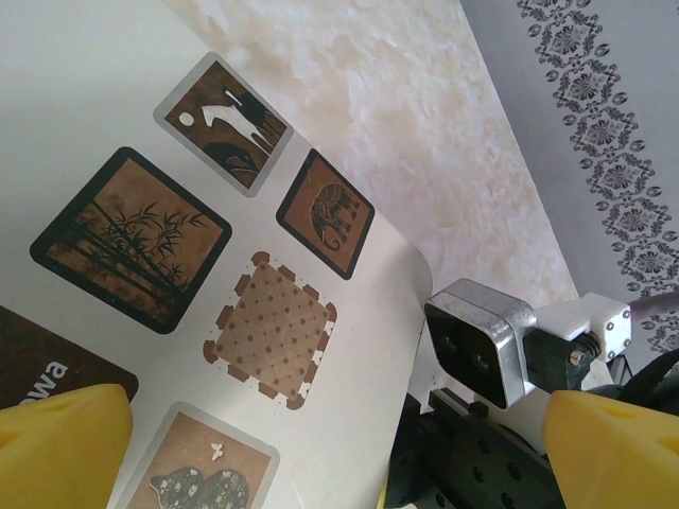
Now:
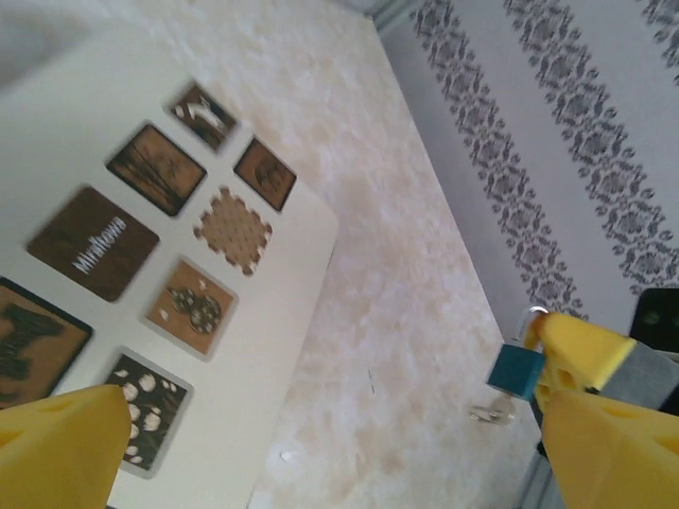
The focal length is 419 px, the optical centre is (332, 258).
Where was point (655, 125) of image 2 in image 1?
out of view
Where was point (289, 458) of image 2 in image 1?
out of view
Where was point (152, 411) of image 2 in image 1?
out of view
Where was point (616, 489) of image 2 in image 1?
on the gripper
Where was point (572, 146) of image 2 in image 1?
out of view
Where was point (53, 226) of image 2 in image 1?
out of view
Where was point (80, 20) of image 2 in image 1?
out of view
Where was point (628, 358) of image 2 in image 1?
out of view
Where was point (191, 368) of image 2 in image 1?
out of view
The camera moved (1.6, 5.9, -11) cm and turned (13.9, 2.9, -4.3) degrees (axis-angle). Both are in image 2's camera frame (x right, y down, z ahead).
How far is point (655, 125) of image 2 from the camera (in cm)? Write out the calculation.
In image 1: out of view, so can't triangulate
Depth ≈ 53.2 cm
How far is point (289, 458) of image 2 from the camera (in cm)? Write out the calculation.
In image 1: out of view, so can't triangulate
Depth ≈ 30.3 cm
